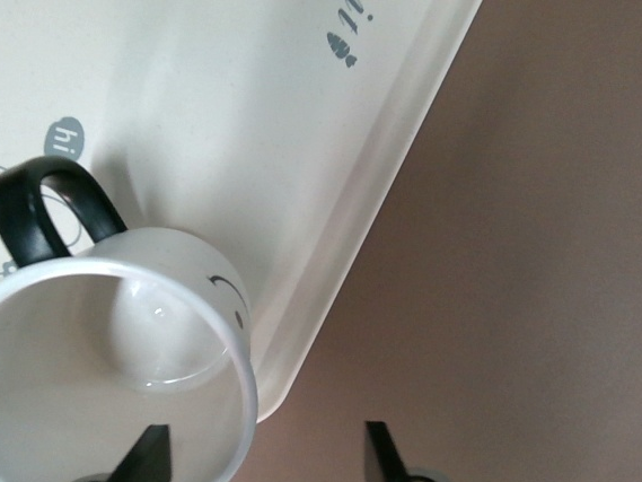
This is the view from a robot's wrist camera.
Q: Should the gripper head right in the camera's view if it wants to get sideways closer to the cup?
A: No.
Q: Viewed in portrait after a clockwise quarter-turn, does the cup lie toward the top or bottom?
A: Top.
